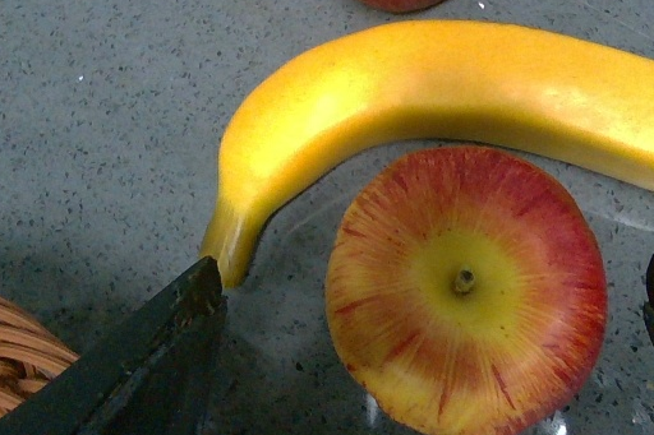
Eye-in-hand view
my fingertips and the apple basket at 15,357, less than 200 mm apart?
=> Yes.
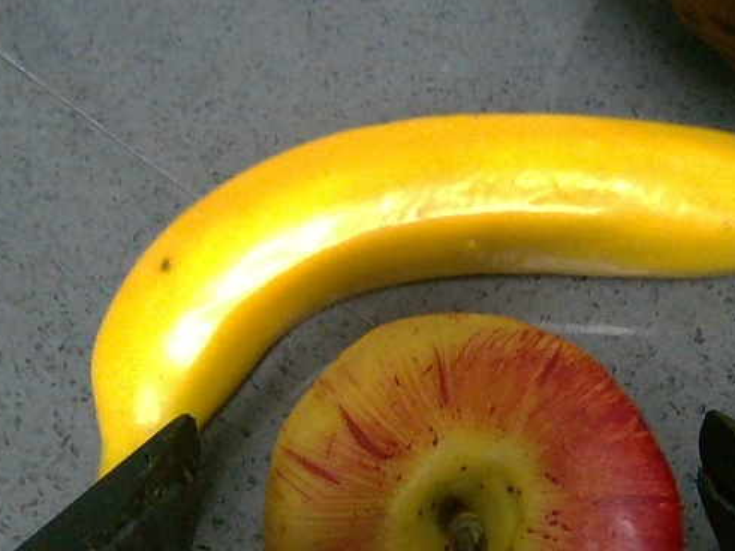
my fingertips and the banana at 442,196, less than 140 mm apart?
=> Yes.
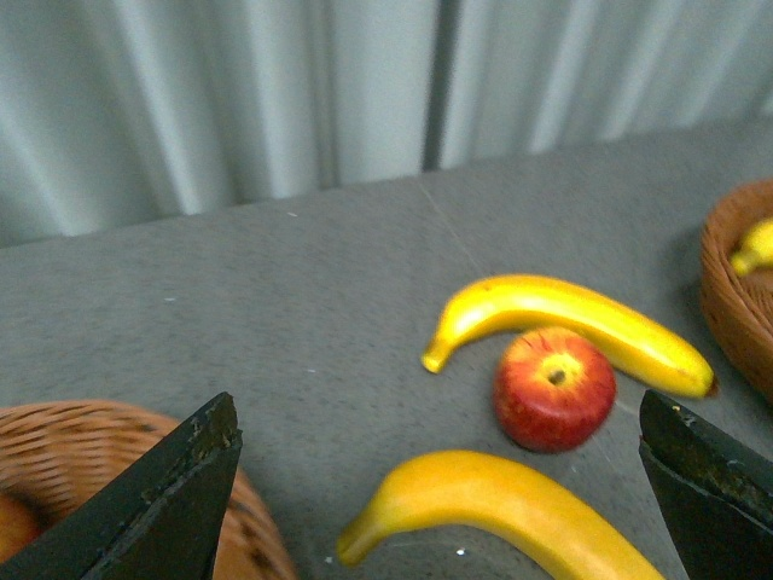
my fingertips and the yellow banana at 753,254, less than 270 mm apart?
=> No.
